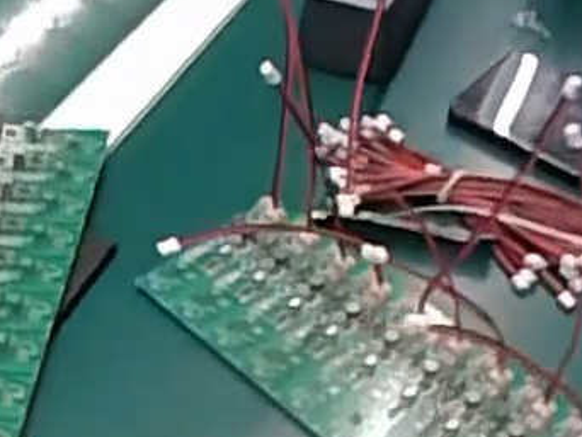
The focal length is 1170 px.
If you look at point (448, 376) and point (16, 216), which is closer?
point (448, 376)

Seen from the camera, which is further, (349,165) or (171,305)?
(349,165)

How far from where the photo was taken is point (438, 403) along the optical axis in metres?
0.466

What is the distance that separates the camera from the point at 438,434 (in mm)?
458

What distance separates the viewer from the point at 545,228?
1.732 feet

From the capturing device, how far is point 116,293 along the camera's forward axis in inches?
19.87

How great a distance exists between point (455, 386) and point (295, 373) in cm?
6.5

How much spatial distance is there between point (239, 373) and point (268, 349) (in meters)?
0.016

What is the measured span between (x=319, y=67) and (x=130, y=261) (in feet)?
0.587

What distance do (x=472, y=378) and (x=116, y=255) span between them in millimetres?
164

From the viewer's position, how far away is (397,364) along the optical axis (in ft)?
1.571

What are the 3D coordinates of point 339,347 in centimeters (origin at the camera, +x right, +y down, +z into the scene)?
(2.0, 5.4, 48.7)

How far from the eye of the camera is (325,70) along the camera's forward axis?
0.631 metres

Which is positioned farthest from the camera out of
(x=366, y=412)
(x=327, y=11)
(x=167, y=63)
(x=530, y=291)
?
(x=167, y=63)

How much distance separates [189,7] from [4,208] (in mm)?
242

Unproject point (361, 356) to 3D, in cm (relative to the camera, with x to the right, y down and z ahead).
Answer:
(2.9, 5.7, 48.3)

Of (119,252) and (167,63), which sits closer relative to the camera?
(119,252)

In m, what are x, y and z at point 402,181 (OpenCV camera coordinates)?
(0.053, -0.018, 0.556)

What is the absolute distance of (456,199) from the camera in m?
0.546

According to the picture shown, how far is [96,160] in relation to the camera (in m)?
0.562

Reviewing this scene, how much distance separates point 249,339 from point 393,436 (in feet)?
0.240

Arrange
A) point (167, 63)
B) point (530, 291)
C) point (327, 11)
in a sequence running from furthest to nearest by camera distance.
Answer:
point (167, 63) → point (327, 11) → point (530, 291)

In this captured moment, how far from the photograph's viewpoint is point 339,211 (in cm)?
54.2
